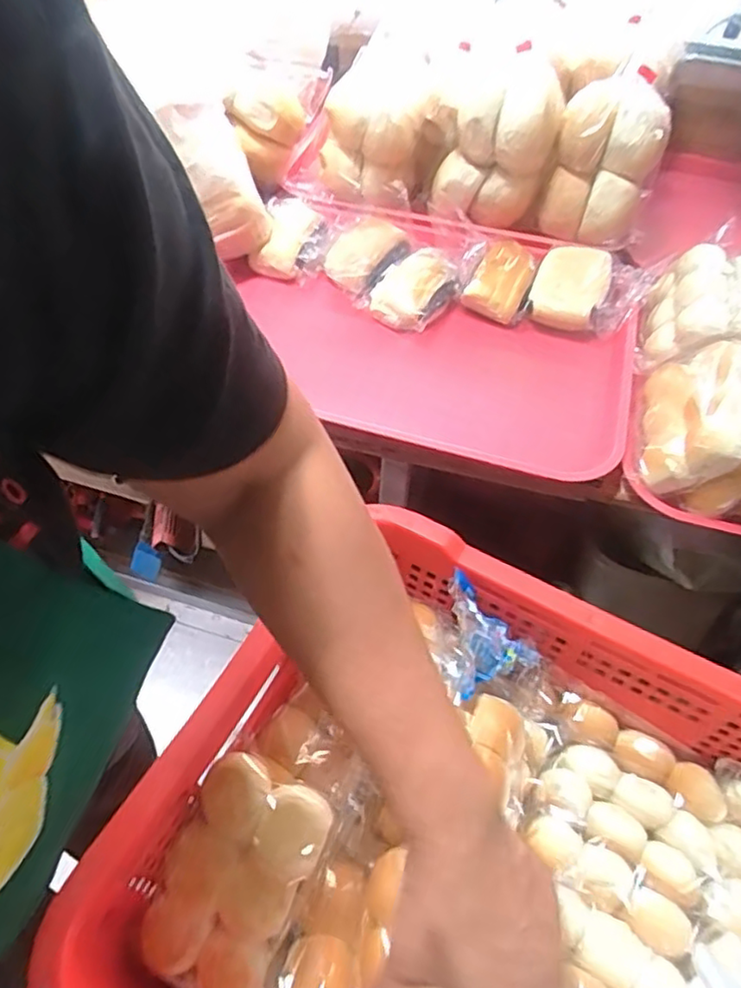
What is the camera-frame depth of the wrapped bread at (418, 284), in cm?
60.7
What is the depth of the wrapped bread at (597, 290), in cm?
62.0
